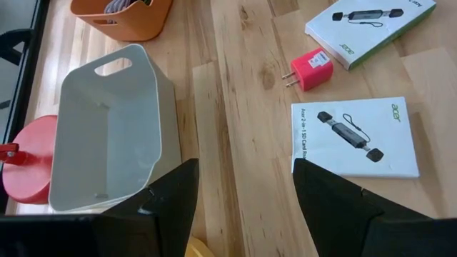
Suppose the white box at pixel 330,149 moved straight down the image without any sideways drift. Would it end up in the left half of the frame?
No.
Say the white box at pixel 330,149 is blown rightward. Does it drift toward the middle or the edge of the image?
The edge.
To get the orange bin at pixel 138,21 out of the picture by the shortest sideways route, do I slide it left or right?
Left.
